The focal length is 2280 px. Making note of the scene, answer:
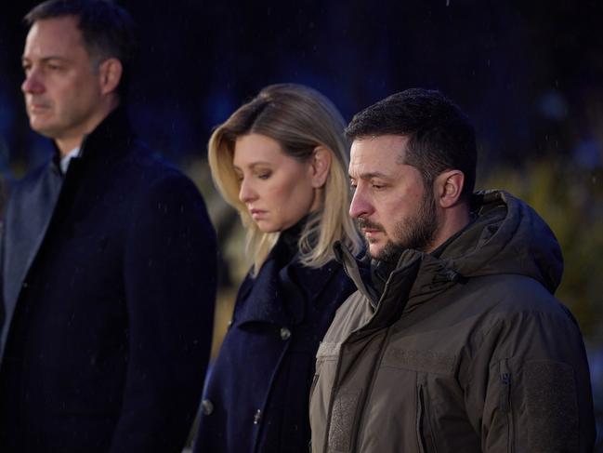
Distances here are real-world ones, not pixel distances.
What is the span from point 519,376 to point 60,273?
120 inches

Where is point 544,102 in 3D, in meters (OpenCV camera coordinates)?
(0.99, -0.50, 9.30)

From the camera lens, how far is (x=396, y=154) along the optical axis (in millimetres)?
5582

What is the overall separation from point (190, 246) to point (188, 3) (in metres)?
5.10

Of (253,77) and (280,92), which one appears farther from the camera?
(253,77)

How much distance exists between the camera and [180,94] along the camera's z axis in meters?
12.6

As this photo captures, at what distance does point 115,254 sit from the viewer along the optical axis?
7.52m

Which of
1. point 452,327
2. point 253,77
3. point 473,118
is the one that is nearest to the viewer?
point 452,327

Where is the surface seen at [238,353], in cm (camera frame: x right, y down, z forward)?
(-20, 41, 730)

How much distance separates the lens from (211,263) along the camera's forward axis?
7.61m

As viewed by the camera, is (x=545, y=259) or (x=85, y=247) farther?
(x=85, y=247)

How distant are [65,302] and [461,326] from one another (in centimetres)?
263

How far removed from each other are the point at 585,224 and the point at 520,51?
0.88m

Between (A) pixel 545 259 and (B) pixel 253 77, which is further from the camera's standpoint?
(B) pixel 253 77

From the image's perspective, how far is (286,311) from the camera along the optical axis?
708cm

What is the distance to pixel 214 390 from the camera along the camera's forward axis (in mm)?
7473

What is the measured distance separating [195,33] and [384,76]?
214cm

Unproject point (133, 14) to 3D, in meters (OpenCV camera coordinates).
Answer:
(-0.95, -1.19, 12.84)

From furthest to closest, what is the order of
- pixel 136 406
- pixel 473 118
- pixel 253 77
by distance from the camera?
pixel 253 77 > pixel 473 118 > pixel 136 406

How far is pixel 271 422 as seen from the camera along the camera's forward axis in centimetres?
682

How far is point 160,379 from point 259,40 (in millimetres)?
4603

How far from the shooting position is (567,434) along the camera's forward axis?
4.77m

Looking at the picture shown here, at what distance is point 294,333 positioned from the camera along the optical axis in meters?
6.98
